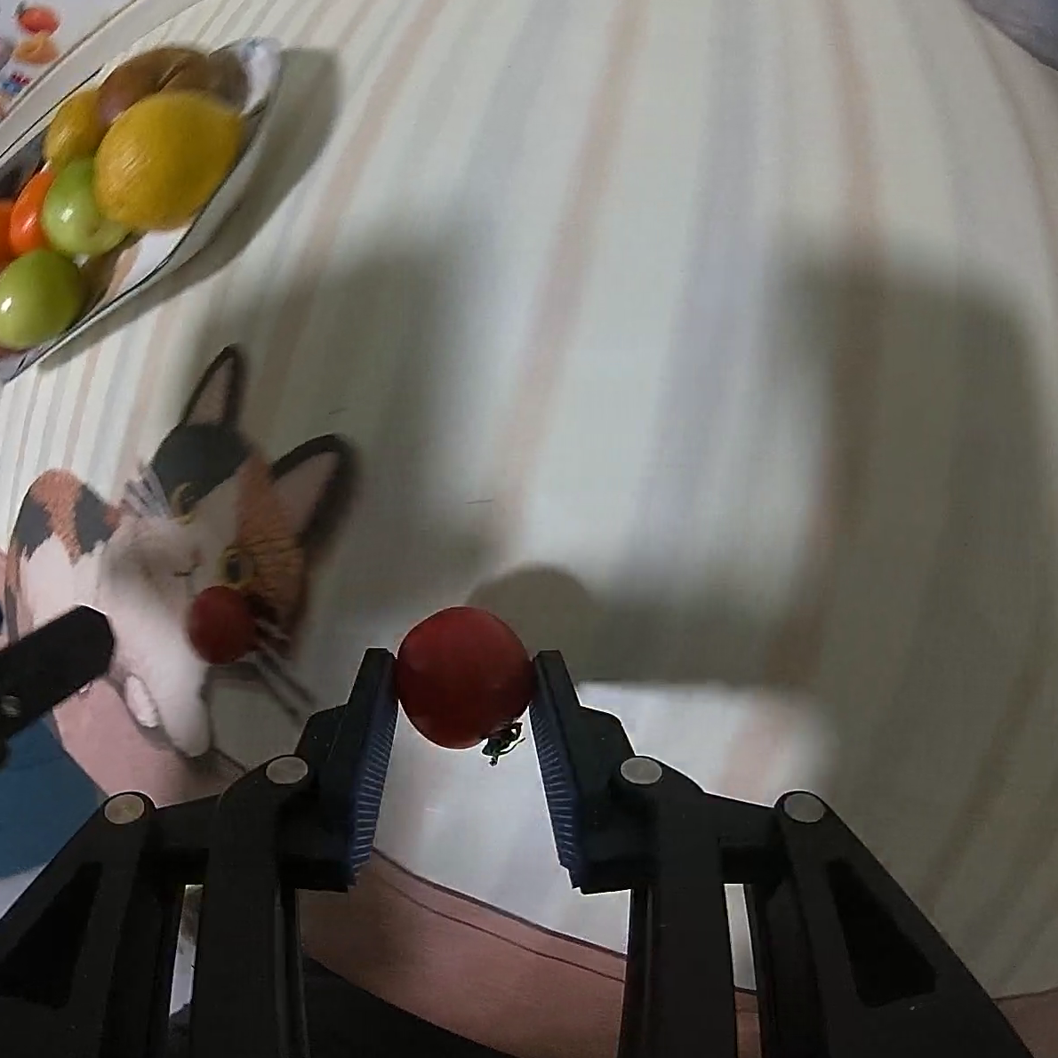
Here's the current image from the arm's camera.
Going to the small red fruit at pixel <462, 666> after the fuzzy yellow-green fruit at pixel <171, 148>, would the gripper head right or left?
Right.
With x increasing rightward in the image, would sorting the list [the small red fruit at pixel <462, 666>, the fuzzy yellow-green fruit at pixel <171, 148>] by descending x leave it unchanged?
Yes.
